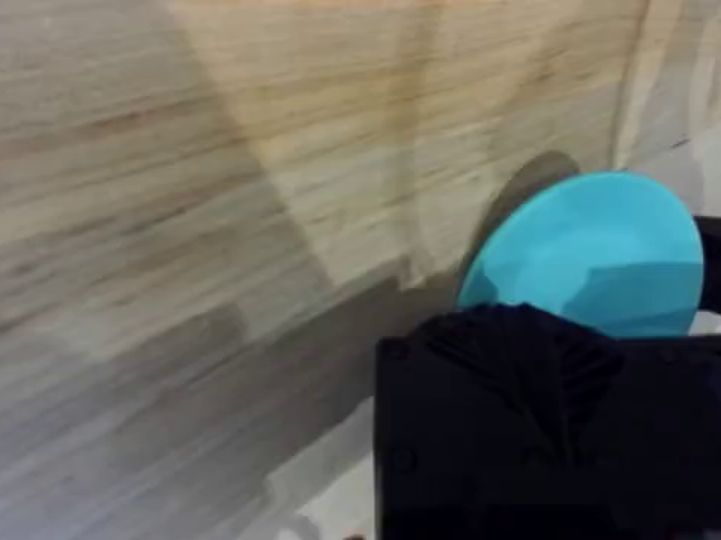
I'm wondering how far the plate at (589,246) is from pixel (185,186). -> 14.6 centimetres
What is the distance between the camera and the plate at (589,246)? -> 19.8 centimetres
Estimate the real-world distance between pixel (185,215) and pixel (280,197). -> 2.5 centimetres
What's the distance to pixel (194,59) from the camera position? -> 10.8 centimetres
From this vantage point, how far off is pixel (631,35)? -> 23.7 centimetres
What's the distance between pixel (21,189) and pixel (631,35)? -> 24.3 centimetres
